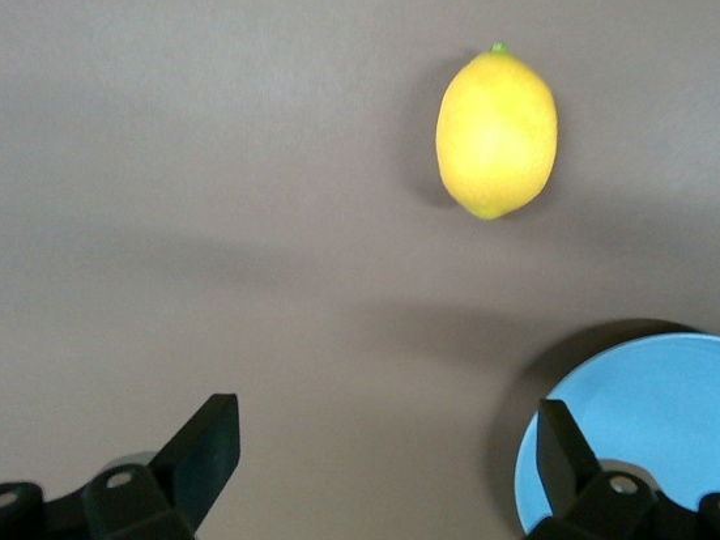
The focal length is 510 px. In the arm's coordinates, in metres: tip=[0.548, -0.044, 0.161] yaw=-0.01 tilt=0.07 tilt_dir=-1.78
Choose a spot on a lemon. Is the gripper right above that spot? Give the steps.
Lemon: at (497, 120)
Going straight down, the gripper lands at: (408, 287)
Error right in the picture ≈ 0.048 m
Error up in the picture ≈ 0.101 m
Picture right, in the arm's axes = (cos(yaw), sin(yaw)) = (cos(-0.01), sin(-0.01)) = (1.000, -0.010)
Picture up, in the arm's axes = (-sin(yaw), cos(yaw)) = (0.010, 1.000)
Move = error right · picture right + error up · picture up = 0.048 · (1.000, -0.010) + 0.101 · (0.010, 1.000) = (0.049, 0.101) m
Goal = tip + move = (0.548, -0.044) + (0.049, 0.101) = (0.597, 0.057) m
Distance to move = √(0.049² + 0.101²) = 0.112 m
Lined up (within 0.02 m)? 0.112 ≥ 0.02, so no
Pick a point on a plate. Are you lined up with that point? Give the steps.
Plate: at (694, 408)
Going straight down, the gripper lands at: (408, 287)
Error right in the picture ≈ 0.190 m
Error up in the picture ≈ -0.085 m
Picture right, in the arm's axes = (cos(yaw), sin(yaw)) = (cos(-0.01), sin(-0.01)) = (1.000, -0.010)
Picture up, in the arm's axes = (-sin(yaw), cos(yaw)) = (0.010, 1.000)
Move = error right · picture right + error up · picture up = 0.190 · (1.000, -0.010) + (-0.085) · (0.010, 1.000) = (0.189, -0.087) m
Goal = tip + move = (0.548, -0.044) + (0.189, -0.087) = (0.737, -0.131) m
Distance to move = √(0.189² + (-0.087)²) = 0.208 m
Lined up (within 0.02 m)? 0.208 ≥ 0.02, so no
